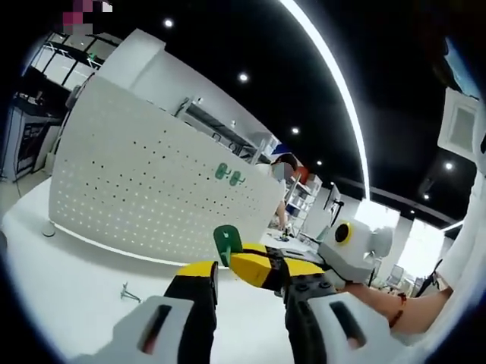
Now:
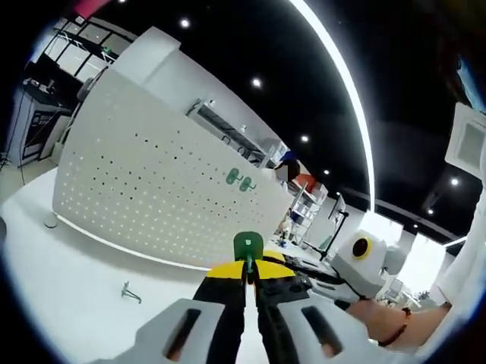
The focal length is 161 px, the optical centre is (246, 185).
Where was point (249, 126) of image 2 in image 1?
[238, 121]
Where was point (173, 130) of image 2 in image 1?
[161, 131]
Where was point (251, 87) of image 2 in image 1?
[238, 82]
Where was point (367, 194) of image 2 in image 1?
[362, 182]
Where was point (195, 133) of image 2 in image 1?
[181, 131]
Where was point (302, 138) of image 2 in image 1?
[293, 130]
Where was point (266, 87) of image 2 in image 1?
[253, 81]
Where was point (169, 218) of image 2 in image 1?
[162, 216]
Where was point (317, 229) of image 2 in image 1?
[314, 220]
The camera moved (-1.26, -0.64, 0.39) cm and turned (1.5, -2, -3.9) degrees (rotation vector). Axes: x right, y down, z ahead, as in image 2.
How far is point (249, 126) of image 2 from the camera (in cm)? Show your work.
In image 1: (238, 121)
Lens distortion: small
With the camera's turn undone = (238, 121) rotated by (-1.5, 2, 3.9) degrees = (248, 126)
Disparity in x = 248 - 249 = -1 px, too small to triangulate
Depth by eye ≈ 319.1 cm
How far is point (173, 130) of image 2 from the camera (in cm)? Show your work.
In image 1: (161, 131)
Lens distortion: too large to triangulate
Depth by eye ≈ 30.5 cm
